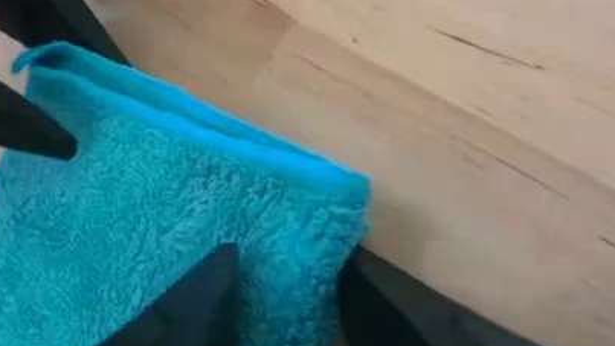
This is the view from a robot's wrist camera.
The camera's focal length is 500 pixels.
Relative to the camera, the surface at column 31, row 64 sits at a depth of 153 millimeters.
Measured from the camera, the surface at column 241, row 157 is 116 millimeters away.
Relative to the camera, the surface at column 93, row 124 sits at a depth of 140 millimeters.
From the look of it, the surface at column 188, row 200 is 119 millimeters from the camera.
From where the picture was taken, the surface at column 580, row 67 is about 98 millimeters away.
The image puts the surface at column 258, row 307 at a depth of 104 millimeters.
